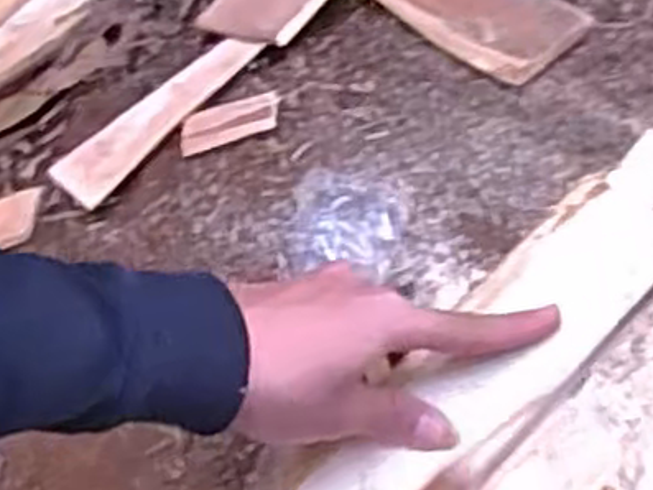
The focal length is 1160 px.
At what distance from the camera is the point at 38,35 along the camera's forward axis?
107.1cm

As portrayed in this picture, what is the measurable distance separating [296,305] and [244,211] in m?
0.373

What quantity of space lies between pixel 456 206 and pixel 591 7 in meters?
0.204

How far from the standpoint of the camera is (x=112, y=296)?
417mm

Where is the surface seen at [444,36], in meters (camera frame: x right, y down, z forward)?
(0.092, -0.161, 0.882)

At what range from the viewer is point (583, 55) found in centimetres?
84.6

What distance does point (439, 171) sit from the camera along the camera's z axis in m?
0.819

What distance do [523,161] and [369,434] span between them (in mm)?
358

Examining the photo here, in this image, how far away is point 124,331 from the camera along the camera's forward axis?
1.338ft

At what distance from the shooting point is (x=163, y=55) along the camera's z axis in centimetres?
98.4

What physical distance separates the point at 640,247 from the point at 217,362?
0.226m

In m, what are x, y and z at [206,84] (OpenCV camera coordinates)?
(-0.095, -0.128, 0.913)

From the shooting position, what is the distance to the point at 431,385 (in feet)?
1.732

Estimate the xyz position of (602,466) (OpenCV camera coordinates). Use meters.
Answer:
(0.127, 0.101, 0.536)

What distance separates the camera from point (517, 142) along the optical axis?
0.820m

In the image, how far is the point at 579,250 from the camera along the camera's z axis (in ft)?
1.792

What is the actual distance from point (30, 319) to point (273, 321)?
0.099 metres

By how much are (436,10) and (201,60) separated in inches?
7.68
